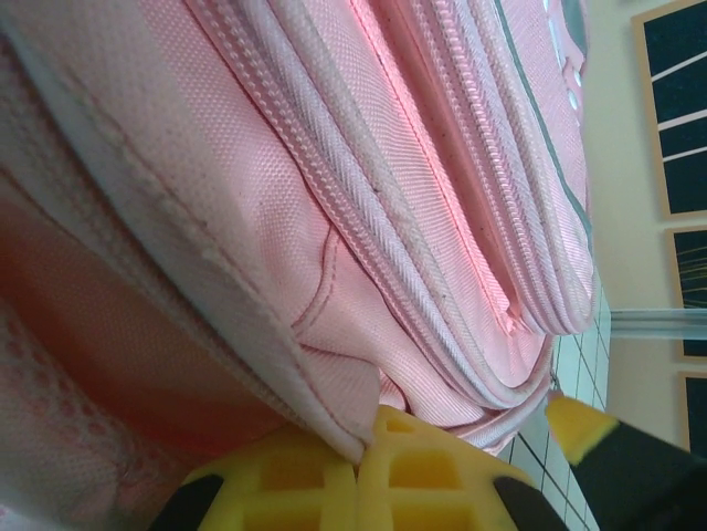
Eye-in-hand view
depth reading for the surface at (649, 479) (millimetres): 206
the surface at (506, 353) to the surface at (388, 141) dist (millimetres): 77
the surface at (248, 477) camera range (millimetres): 64
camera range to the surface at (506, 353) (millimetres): 135
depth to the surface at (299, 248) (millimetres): 83
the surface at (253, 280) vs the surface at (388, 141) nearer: surface at (253, 280)
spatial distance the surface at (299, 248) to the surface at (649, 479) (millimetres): 221
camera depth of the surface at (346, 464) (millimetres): 68
